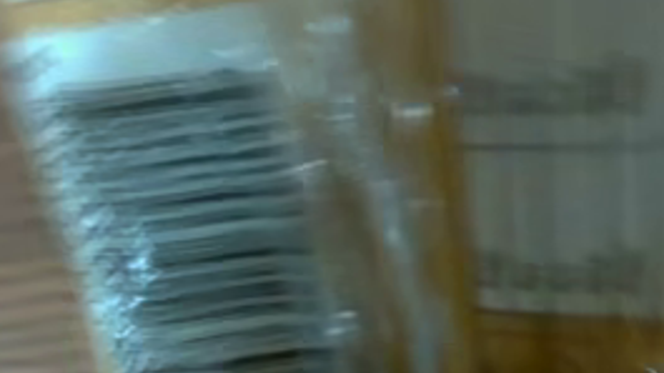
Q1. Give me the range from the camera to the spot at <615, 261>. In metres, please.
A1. 0.095 meters

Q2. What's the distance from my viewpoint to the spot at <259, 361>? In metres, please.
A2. 0.105 meters

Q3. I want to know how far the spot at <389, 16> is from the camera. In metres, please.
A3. 0.093 meters

